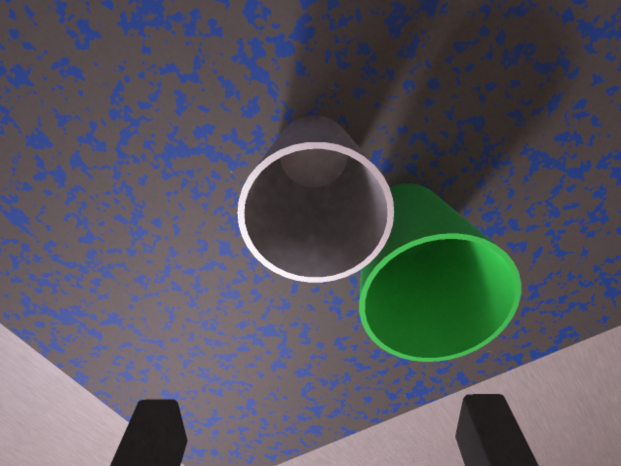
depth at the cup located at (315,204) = 273 mm
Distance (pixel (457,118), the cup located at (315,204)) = 108 mm
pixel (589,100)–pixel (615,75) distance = 19 mm
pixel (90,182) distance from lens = 294 mm
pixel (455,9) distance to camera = 243 mm
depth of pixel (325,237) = 242 mm
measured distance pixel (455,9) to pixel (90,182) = 262 mm
